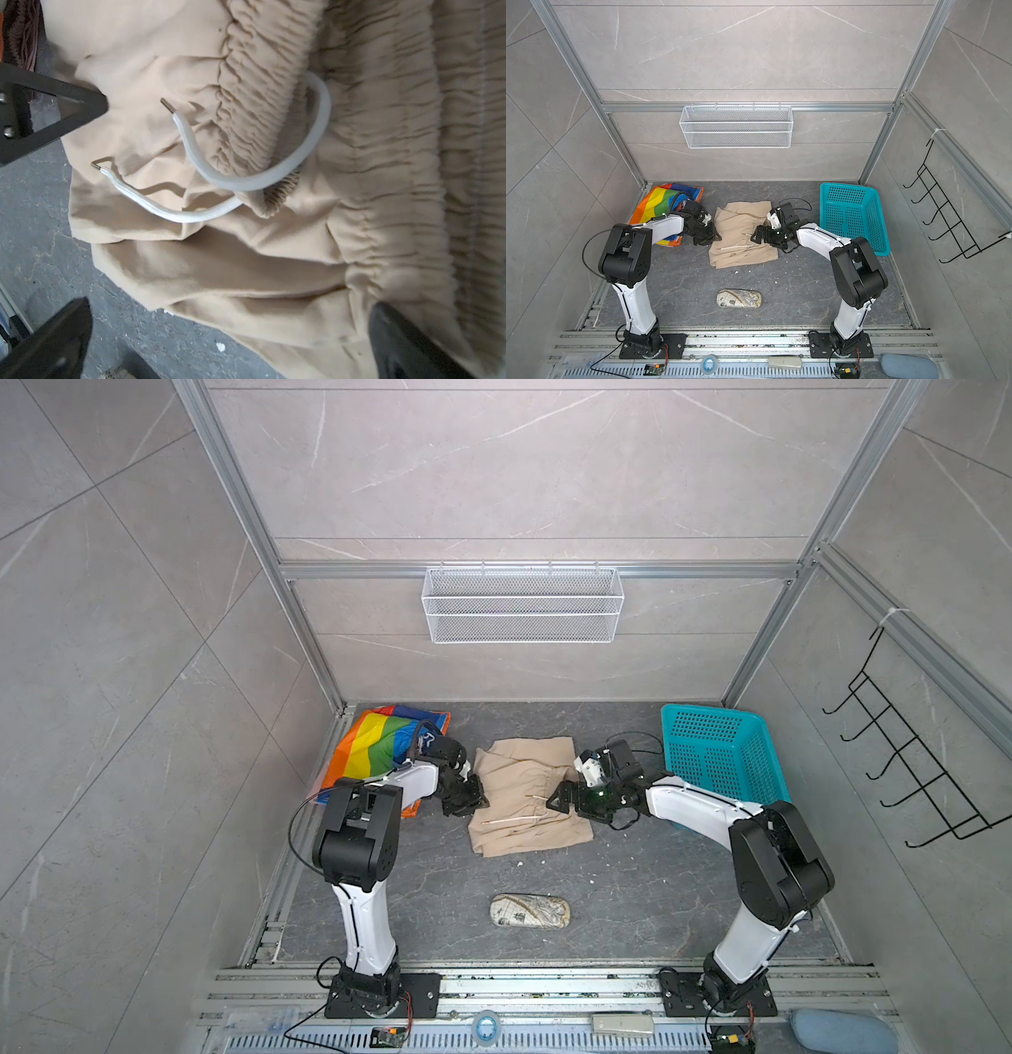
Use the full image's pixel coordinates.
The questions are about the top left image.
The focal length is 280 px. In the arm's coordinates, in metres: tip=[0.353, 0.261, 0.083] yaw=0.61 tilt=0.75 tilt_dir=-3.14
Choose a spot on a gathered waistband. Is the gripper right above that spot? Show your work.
Gathered waistband: at (390, 118)
Where the gripper would land: (284, 266)
Gap right in the picture: about 0.040 m
Gap up in the picture: about 0.061 m
Picture right, in the arm's axes = (cos(yaw), sin(yaw)) = (cos(0.61), sin(0.61)) = (0.820, 0.573)
Picture up, in the arm's axes = (-sin(yaw), cos(yaw)) = (-0.573, 0.820)
Move = gap right * picture right + gap up * picture up = 0.040 * (0.820, 0.573) + 0.061 * (-0.573, 0.820) = (-0.002, 0.073) m
Goal = tip + move = (0.353, 0.261) + (-0.002, 0.073) = (0.351, 0.334) m
Distance to move = sqrt((-0.002)^2 + 0.073^2) = 0.073 m
Lined up (within 0.02 m)? 0.073 >= 0.02, so no
